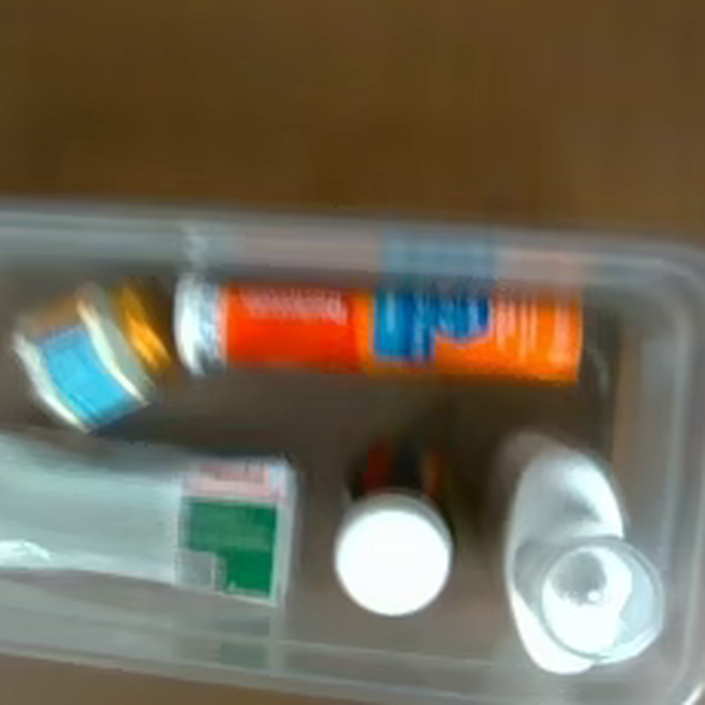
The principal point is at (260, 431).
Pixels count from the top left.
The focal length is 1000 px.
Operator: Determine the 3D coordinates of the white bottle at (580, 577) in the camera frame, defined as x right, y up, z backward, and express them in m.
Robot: (0.079, -0.036, -0.247)
